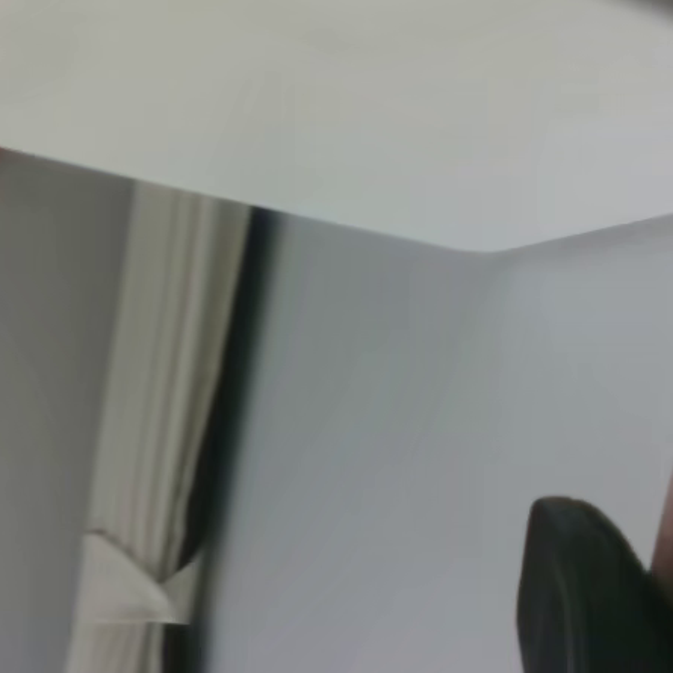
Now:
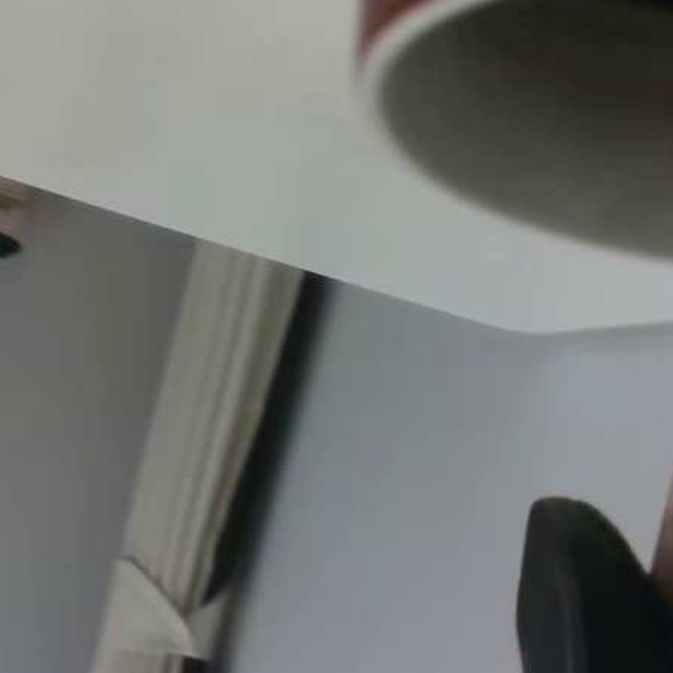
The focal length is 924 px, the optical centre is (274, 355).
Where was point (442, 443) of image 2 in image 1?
[412, 379]
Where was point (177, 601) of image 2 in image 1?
[152, 568]
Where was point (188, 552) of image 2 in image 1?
[157, 519]
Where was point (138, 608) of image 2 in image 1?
[111, 581]
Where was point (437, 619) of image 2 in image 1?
[425, 557]
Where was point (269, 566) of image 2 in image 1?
[243, 524]
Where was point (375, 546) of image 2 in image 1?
[352, 491]
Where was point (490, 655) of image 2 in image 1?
[485, 587]
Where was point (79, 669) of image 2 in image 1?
[55, 649]
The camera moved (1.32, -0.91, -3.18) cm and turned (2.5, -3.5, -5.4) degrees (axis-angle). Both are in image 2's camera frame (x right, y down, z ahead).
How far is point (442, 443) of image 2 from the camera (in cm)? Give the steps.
Same point in image 1: (412, 379)
Lens distortion: small
Corrected for the turn = (412, 379) rotated by (-2.5, 3.5, 5.4) degrees = (466, 436)
Shift in x = 466 − 442 = 24 px
Pixels from centre = 466 − 274 = 192 px
Depth = (focal length × move right − pixels from centre × move ahead) / shift = (924 × 1.32 − 192 × (-3.18)) / 24 = (1219.68 − (-610.56)) / 24 = 1830.24 / 24 = 76.3 cm
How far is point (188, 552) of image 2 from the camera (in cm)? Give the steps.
Same point in image 1: (157, 519)
Lens distortion: small
Corrected for the turn = (157, 519) rotated by (-2.5, 3.5, 5.4) degrees = (196, 551)
Shift in x = 196 − 188 = 8 px, too small to triangulate
Depth ≈ 107.0 cm
